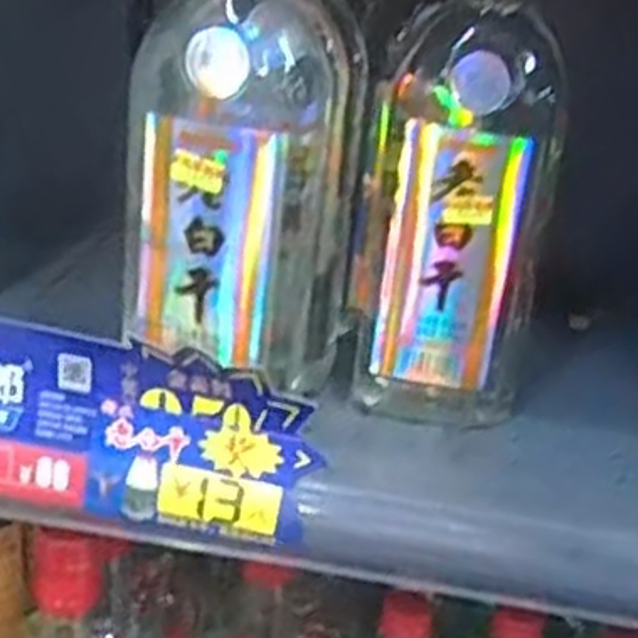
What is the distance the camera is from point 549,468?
528mm

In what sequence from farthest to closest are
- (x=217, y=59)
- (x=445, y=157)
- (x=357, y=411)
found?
(x=357, y=411), (x=445, y=157), (x=217, y=59)

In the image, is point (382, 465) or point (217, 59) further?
point (382, 465)

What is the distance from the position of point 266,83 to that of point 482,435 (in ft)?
0.658

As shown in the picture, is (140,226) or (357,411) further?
(357,411)

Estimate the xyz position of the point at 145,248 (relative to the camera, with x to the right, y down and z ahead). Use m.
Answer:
(-0.073, -0.029, 0.482)

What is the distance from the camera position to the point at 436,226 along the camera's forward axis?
0.516 meters

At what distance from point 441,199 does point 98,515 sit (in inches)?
8.17

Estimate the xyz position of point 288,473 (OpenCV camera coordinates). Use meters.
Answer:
(-0.013, 0.067, 0.484)

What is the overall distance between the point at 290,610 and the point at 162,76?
0.348m

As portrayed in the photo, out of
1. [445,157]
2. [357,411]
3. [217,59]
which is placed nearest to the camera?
[217,59]

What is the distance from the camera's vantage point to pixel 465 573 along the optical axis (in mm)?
488

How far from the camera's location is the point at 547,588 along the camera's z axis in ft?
1.583

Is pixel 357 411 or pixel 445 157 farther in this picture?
pixel 357 411

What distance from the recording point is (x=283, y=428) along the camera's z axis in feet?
1.576

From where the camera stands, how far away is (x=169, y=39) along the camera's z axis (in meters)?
0.463

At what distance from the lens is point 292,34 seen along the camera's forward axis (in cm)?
45.1

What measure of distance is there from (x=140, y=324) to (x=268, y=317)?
5.7cm

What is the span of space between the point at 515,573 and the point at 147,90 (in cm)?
25.7

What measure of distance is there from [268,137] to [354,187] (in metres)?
0.097

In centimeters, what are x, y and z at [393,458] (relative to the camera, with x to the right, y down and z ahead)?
(3.4, 6.4, 51.6)

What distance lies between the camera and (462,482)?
50.8 centimetres

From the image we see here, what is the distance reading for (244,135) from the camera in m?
0.459
